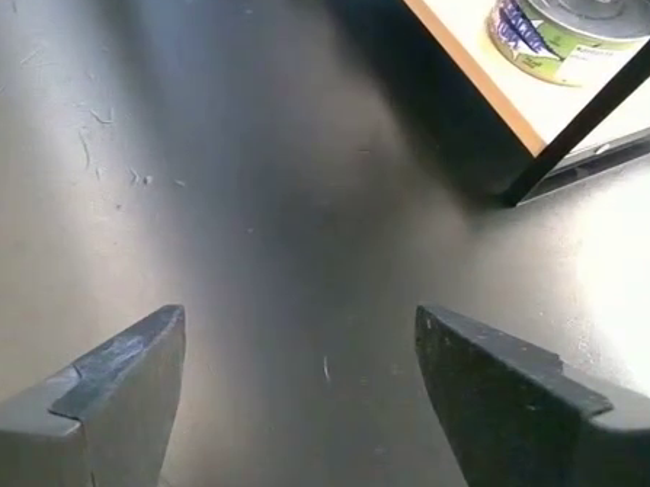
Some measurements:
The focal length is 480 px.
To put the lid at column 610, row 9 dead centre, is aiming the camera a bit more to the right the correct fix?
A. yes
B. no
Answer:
A.
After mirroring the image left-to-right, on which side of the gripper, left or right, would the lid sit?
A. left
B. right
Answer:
A.
